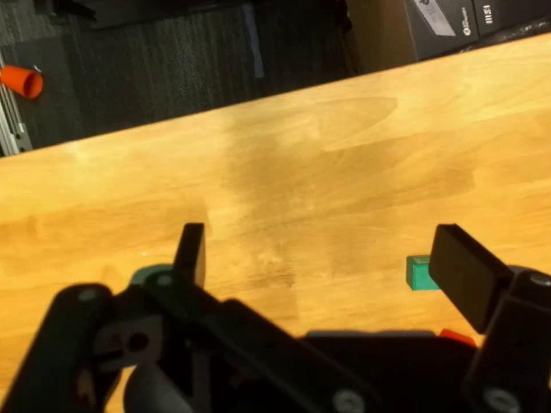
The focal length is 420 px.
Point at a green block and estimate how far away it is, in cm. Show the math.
Location: (419, 281)
Endpoints: (422, 256), (423, 290)
Span in the image = √((423 − 422)² + (290 − 256)²) = 34 px
Actual span ≈ 4.0 cm
Depth = focal length × actual span ÷ span in the image = 420 × 4.0 ÷ 34 = 49.4 cm
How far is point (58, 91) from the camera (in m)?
1.244
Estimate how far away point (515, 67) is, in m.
0.421
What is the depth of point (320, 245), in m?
0.490
